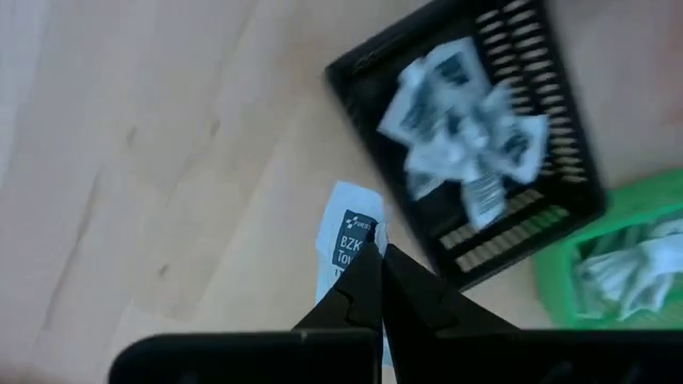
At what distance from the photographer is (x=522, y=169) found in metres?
0.216

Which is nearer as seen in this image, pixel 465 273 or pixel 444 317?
pixel 444 317

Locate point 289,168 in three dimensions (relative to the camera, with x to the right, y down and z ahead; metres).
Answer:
(-0.036, -0.018, 0.227)

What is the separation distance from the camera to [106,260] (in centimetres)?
23.6

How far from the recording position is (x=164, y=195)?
0.738 ft

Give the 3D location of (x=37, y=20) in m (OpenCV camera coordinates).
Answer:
(-0.167, -0.095, 0.186)

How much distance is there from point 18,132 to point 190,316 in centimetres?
15.9

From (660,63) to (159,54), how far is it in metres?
0.322

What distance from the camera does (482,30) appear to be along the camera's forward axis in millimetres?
205

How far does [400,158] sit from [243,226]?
4.58 inches

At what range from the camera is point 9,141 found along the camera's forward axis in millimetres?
205

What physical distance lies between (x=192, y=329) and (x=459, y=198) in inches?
8.72

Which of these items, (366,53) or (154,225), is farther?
(154,225)

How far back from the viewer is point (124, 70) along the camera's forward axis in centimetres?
19.8

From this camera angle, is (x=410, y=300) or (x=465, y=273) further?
(x=465, y=273)

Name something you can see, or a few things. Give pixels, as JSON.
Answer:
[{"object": "small white packet", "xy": [349, 237]}]

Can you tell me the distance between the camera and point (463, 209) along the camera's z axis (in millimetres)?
245

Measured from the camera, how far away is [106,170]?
21.6 centimetres
